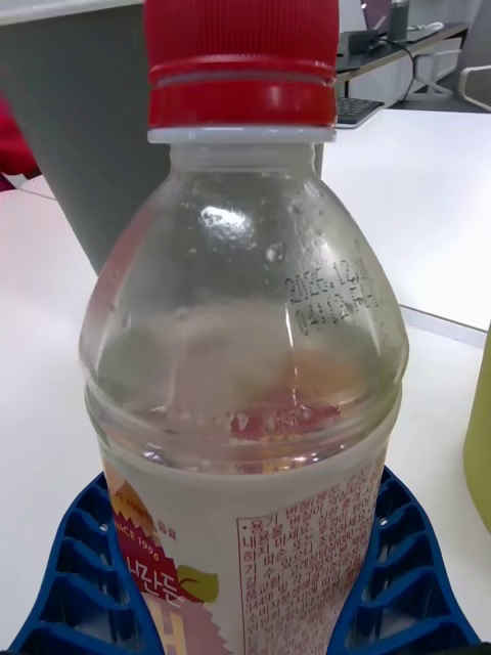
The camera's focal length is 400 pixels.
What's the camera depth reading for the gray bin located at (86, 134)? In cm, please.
Approx. 18.2 cm.

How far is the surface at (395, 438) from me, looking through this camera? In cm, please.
Approx. 25.0 cm.

